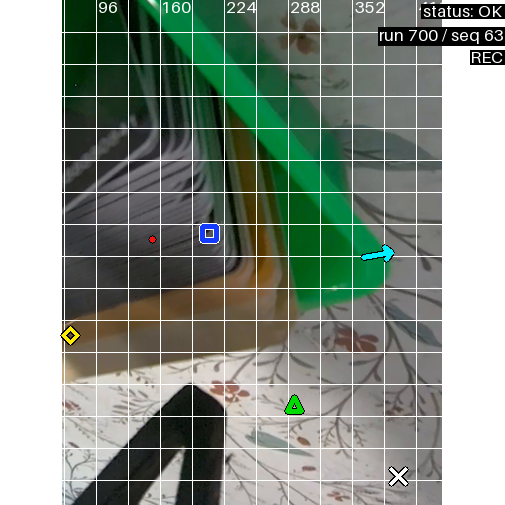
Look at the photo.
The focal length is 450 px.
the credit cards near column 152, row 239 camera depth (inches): 4
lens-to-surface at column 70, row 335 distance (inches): 5
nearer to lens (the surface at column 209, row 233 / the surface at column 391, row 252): surface at column 209, row 233
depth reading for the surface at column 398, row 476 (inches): 11
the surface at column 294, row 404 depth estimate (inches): 9
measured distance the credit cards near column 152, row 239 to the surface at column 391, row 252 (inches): 3
